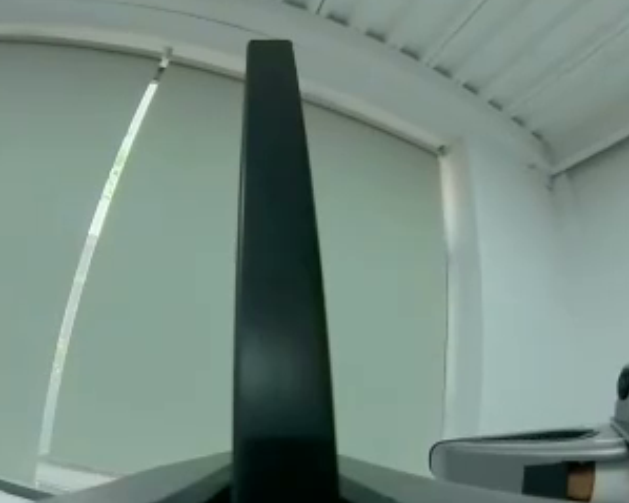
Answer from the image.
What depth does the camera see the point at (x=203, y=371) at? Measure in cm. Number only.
109.2
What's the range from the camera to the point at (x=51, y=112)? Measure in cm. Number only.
117.8
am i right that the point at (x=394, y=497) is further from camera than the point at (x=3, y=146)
no
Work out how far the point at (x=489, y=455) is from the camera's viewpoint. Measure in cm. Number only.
13.6
